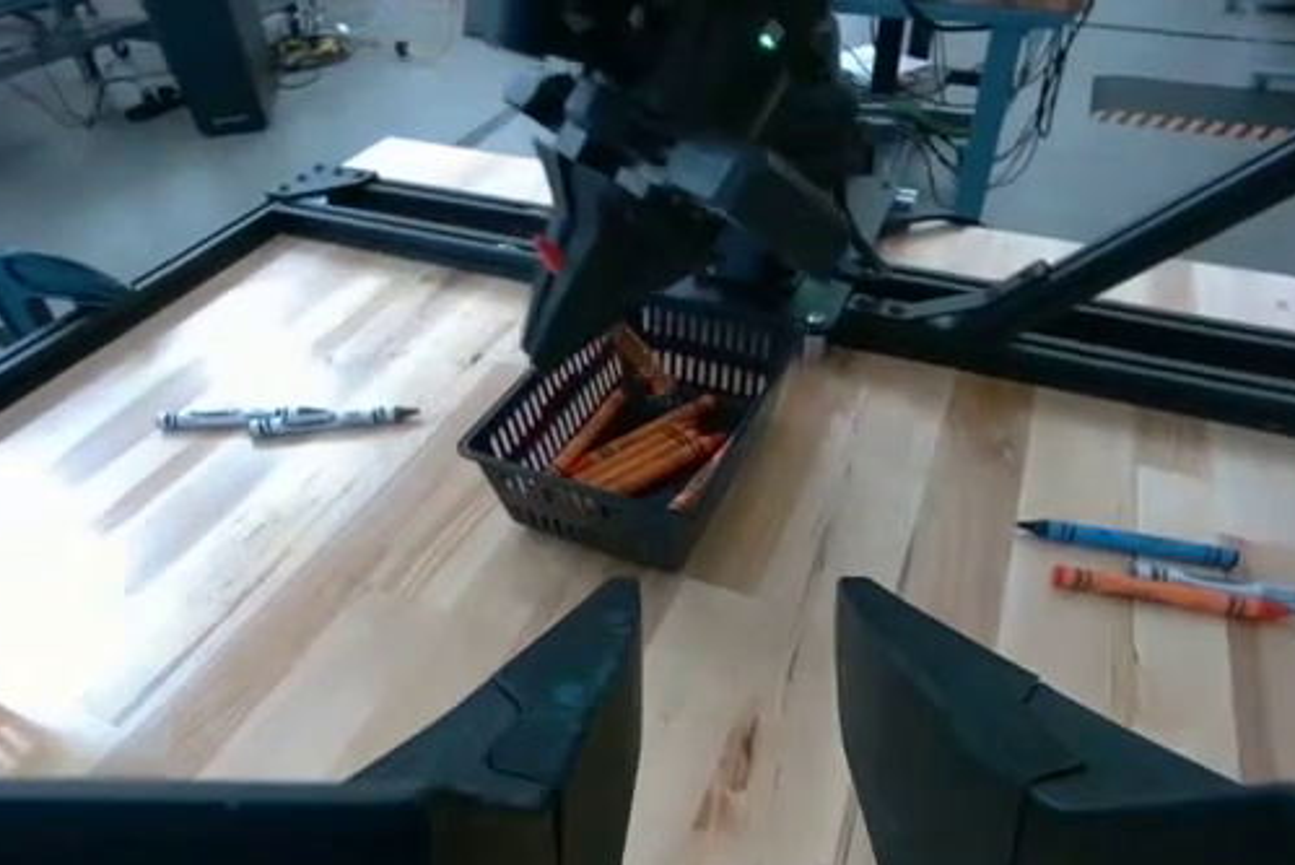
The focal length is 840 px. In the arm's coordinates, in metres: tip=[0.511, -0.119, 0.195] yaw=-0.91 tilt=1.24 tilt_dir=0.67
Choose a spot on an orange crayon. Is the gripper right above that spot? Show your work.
Orange crayon: pixel (683, 414)
Going straight down, the gripper lands: below the image
Offset right in the image ≈ -0.006 m
Offset up in the image ≈ 0.290 m
Image right, in the arm's axes = (cos(yaw), sin(yaw)) = (cos(-0.91), sin(-0.91)) = (0.614, -0.790)
Image up, in the arm's axes = (-sin(yaw), cos(yaw)) = (0.790, 0.614)
Move = offset right × image right + offset up × image up = -0.006 × (0.614, -0.790) + 0.290 × (0.790, 0.614) = (0.225, 0.183) m
New position = tip + move = (0.511, -0.119) + (0.225, 0.183) = (0.736, 0.064) m
Distance to move = √(0.225² + 0.183²) = 0.290 m
Lined up (within 0.02 m)? 0.290 ≥ 0.02, so no
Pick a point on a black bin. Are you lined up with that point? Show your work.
Black bin: pixel (725, 349)
Going straight down, the gripper lands: below the image
Offset right in the image ≈ 0.017 m
Offset up in the image ≈ 0.321 m
Image right, in the arm's axes = (cos(yaw), sin(yaw)) = (cos(-0.91), sin(-0.91)) = (0.614, -0.790)
Image up, in the arm's axes = (-sin(yaw), cos(yaw)) = (0.790, 0.614)
Move = offset right × image right + offset up × image up = 0.017 × (0.614, -0.790) + 0.321 × (0.790, 0.614) = (0.264, 0.184) m
New position = tip + move = (0.511, -0.119) + (0.264, 0.184) = (0.775, 0.065) m
Distance to move = √(0.264² + 0.184²) = 0.322 m
Lined up (within 0.02 m)? 0.322 ≥ 0.02, so no
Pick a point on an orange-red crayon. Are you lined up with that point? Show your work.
Orange-red crayon: pixel (1083, 580)
Going straight down, the gripper lands: below the image
Offset right in the image ≈ 0.166 m
Offset up in the image ≈ 0.181 m
Image right, in the arm's axes = (cos(yaw), sin(yaw)) = (cos(-0.91), sin(-0.91)) = (0.614, -0.790)
Image up, in the arm's axes = (-sin(yaw), cos(yaw)) = (0.790, 0.614)
Move = offset right × image right + offset up × image up = 0.166 × (0.614, -0.790) + 0.181 × (0.790, 0.614) = (0.245, -0.020) m
New position = tip + move = (0.511, -0.119) + (0.245, -0.020) = (0.756, -0.139) m
Distance to move = √(0.245² + (-0.020)²) = 0.246 m
Lined up (within 0.02 m)? 0.246 ≥ 0.02, so no
